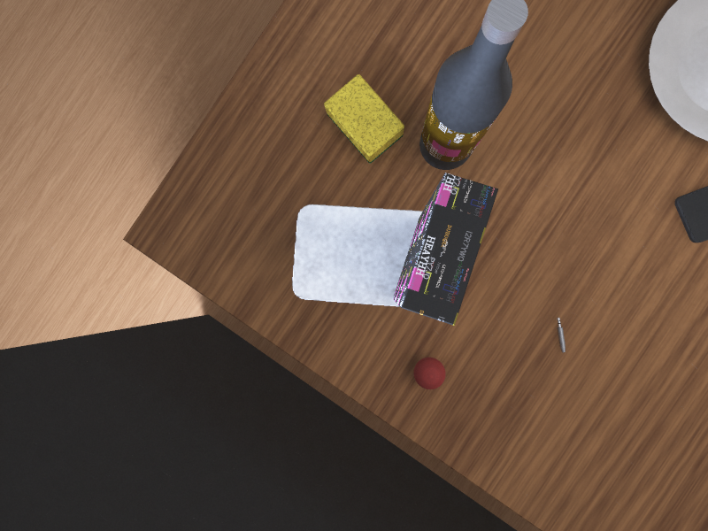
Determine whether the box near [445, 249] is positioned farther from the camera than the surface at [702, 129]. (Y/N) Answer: N.
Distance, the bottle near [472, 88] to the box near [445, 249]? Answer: 0.204 meters.
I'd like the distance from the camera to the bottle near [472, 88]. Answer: 0.402 meters.
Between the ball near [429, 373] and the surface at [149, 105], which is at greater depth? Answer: The surface at [149, 105].
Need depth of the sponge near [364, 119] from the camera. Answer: 0.593 meters.
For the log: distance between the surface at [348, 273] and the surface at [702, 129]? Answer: 0.527 meters.
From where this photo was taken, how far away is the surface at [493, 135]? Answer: 0.619 meters.
